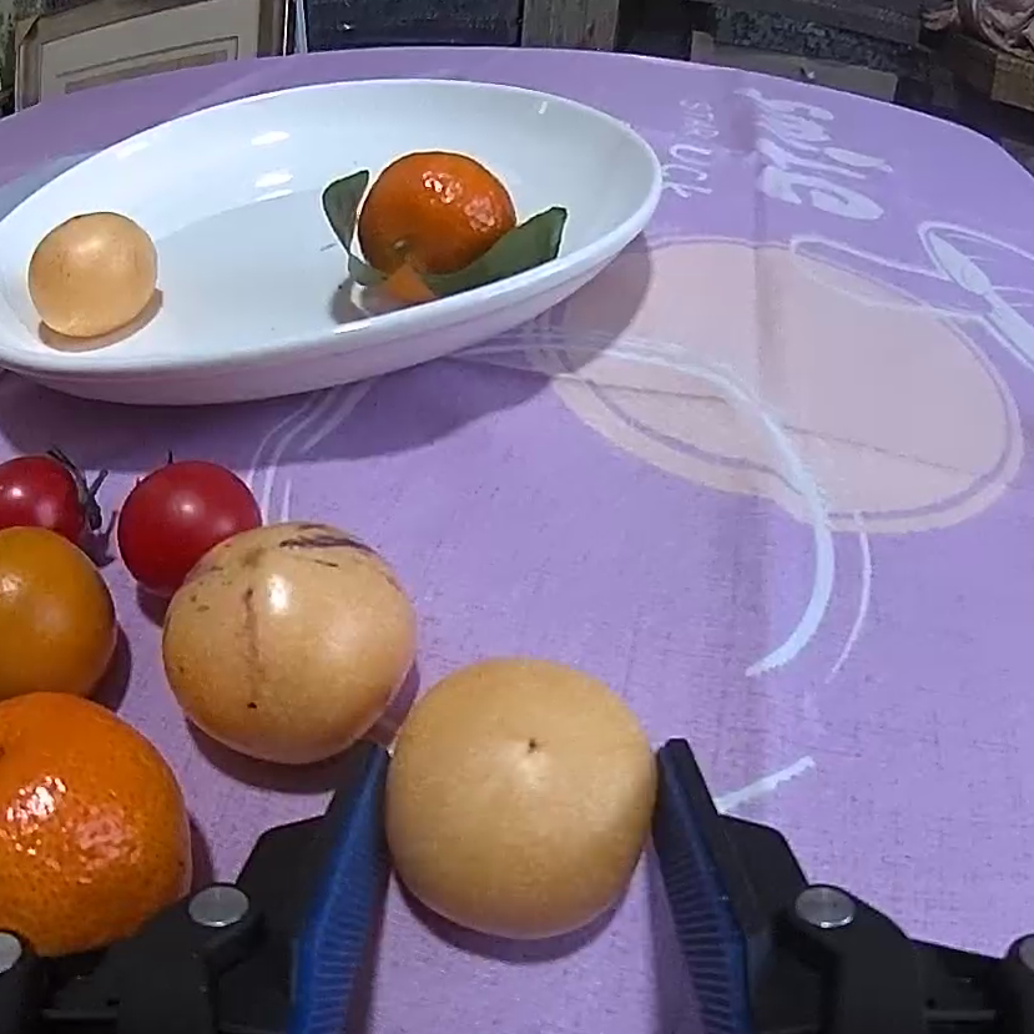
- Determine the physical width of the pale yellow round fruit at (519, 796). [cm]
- roughly 4.0 cm
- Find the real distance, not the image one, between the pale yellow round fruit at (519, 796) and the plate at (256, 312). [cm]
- roughly 18.7 cm
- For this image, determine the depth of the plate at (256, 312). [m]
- roughly 0.225 m
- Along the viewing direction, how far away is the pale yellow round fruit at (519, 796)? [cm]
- roughly 10.4 cm
